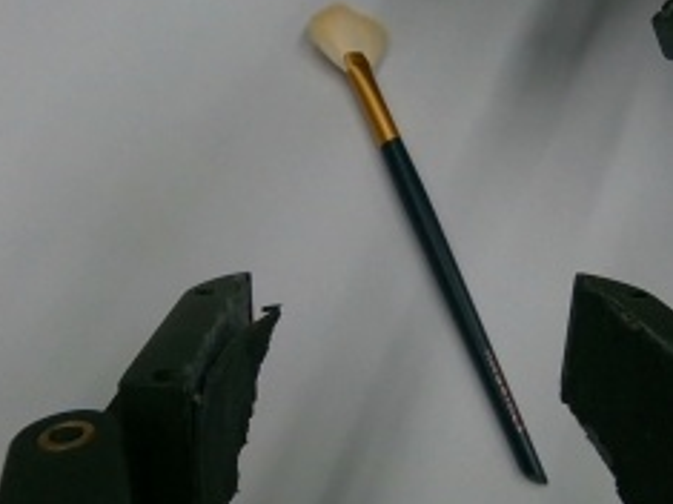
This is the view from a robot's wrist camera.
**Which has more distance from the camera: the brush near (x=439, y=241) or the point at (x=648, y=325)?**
That's the brush near (x=439, y=241).

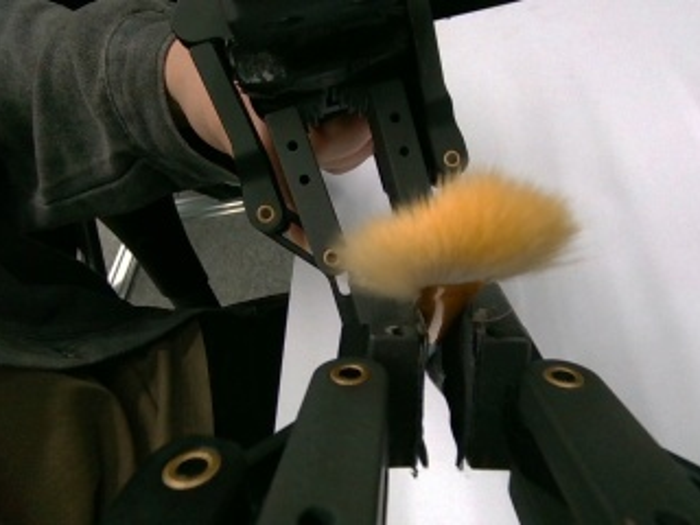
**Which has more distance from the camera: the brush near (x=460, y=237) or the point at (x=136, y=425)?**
That's the point at (x=136, y=425).

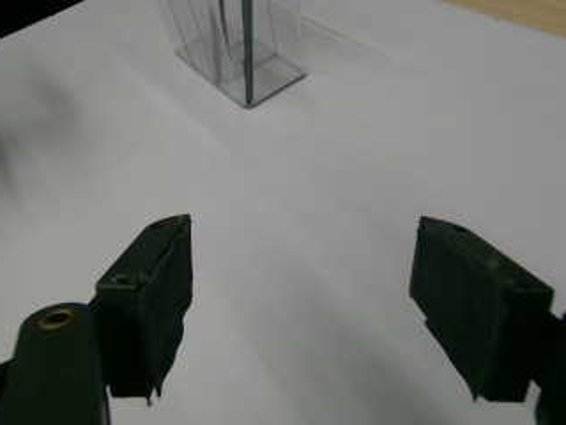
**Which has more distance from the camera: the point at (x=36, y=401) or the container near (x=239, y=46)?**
That's the container near (x=239, y=46).

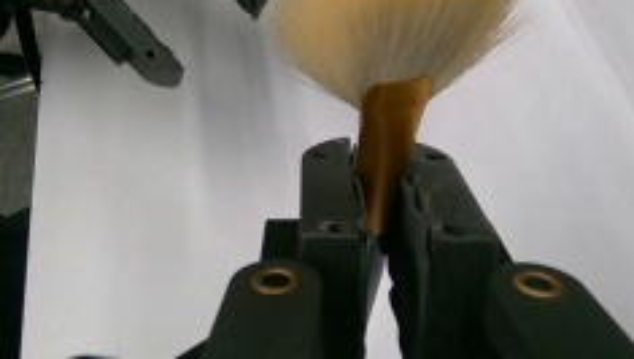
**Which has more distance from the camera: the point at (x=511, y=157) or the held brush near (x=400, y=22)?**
That's the point at (x=511, y=157).

